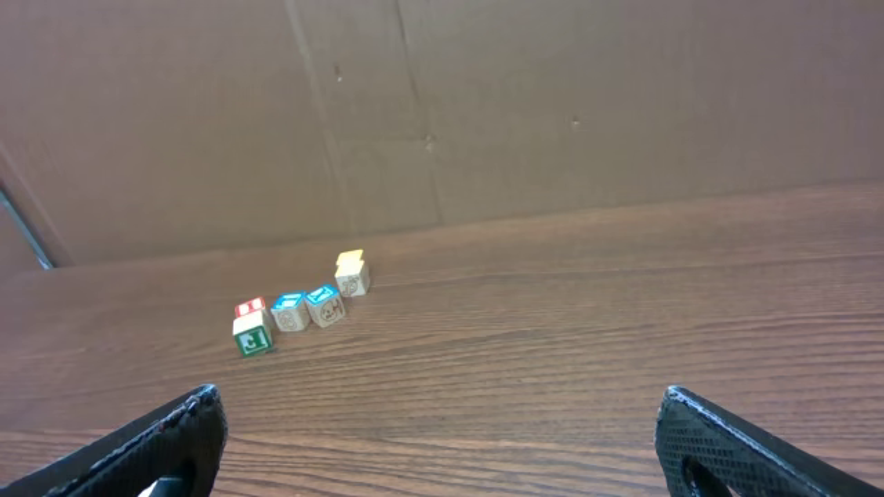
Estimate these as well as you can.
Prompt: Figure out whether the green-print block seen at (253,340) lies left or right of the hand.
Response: left

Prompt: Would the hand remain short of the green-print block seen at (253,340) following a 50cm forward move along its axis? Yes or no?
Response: no

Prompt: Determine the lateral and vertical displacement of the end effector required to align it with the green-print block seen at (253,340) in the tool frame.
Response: 18.9cm left, then 20.2cm down

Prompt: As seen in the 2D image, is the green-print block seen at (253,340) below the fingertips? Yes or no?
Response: no

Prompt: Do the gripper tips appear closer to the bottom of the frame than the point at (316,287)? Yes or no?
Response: yes

